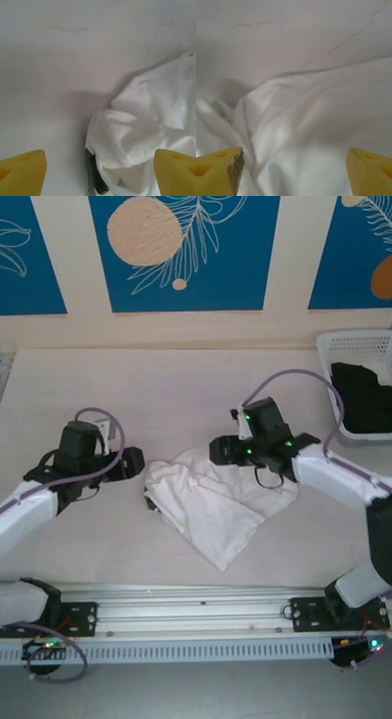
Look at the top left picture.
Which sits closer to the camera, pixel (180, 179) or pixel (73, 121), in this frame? pixel (180, 179)
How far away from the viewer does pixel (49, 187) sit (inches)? 7.0 inches
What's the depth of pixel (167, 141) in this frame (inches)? 6.1 inches
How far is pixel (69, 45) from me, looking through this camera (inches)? 9.1 inches
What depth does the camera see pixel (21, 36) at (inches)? 7.9 inches
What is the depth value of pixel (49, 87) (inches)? 8.1 inches
